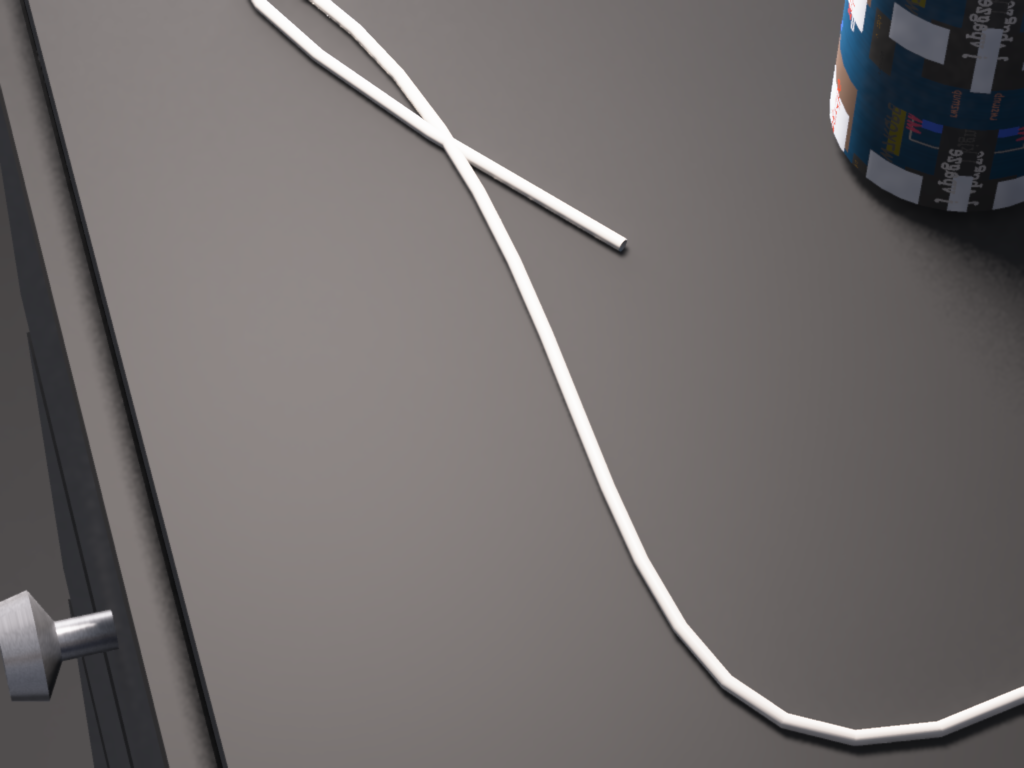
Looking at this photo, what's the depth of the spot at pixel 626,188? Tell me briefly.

The spot at pixel 626,188 sits 78.9 centimeters from the camera.

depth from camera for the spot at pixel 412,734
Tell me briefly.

From where the picture was taken, the spot at pixel 412,734 is about 69.3 centimeters away.

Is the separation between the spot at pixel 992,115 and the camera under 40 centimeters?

no

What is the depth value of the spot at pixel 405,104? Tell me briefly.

The spot at pixel 405,104 sits 80.4 centimeters from the camera.

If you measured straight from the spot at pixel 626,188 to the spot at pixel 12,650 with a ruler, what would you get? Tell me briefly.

distance from the spot at pixel 626,188 to the spot at pixel 12,650 is roughly 18.6 centimeters

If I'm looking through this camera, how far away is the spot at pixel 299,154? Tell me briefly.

Seen from the camera, the spot at pixel 299,154 lies at a depth of 79.3 centimeters.

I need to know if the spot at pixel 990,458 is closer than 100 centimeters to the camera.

yes

